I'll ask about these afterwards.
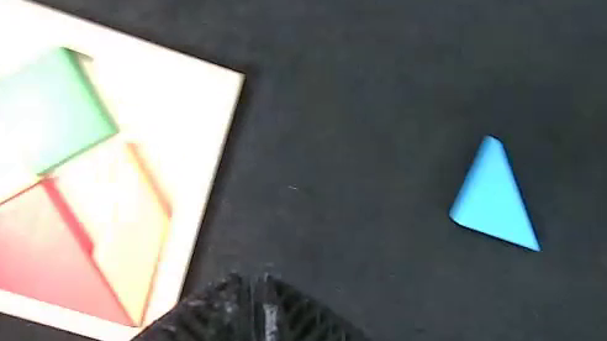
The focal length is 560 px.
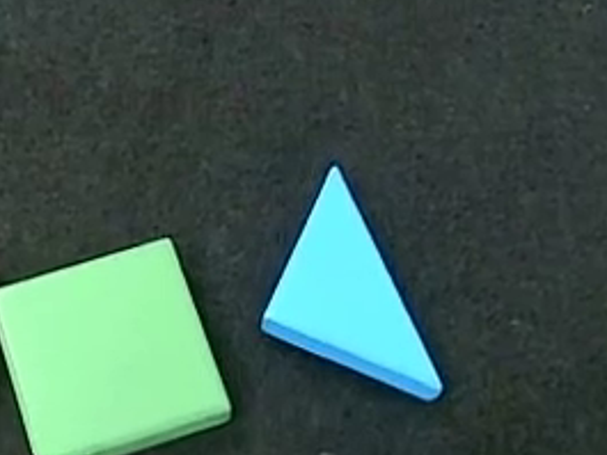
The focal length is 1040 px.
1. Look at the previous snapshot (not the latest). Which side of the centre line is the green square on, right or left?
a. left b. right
a
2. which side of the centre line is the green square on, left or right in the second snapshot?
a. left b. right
a
